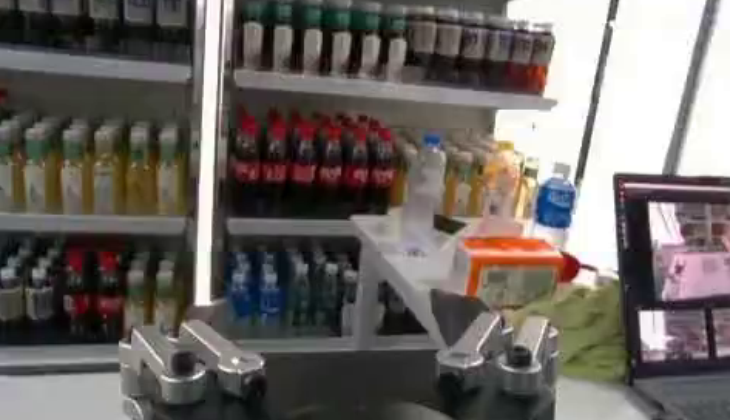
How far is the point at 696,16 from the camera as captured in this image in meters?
2.204

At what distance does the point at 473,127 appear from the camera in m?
1.760

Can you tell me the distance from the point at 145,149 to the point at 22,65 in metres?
0.307

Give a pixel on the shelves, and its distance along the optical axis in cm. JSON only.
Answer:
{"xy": [195, 68], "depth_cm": 101.7}

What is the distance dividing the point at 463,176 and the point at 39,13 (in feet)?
3.604

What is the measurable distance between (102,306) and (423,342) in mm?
841

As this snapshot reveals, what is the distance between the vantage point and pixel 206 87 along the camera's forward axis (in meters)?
1.030

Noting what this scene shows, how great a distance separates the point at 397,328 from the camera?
1.455 meters

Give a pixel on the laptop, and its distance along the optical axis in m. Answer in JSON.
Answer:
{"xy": [718, 284], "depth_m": 0.669}

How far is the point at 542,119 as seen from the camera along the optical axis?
1.809 metres

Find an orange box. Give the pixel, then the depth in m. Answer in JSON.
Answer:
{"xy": [510, 272], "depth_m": 0.763}

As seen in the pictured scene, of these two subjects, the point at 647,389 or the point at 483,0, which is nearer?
the point at 647,389

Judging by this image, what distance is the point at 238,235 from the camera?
145.1 cm

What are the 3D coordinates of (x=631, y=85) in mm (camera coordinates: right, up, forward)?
(1114, 522, 2219)

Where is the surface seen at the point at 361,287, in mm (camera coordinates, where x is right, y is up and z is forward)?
(-10, -179, 1189)

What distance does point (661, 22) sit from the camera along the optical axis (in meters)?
2.177

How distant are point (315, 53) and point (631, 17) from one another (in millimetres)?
1534

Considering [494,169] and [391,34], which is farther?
[391,34]

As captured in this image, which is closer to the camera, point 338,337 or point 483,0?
point 338,337

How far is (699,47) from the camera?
86.48 inches
